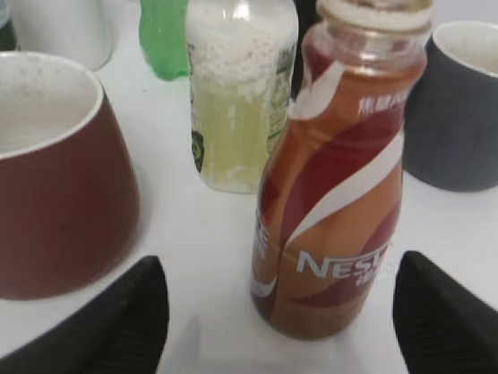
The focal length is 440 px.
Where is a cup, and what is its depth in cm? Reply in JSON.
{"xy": [70, 195], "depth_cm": 17.2}
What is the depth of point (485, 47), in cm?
29.3
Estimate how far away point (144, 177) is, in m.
0.271
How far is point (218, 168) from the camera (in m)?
0.253
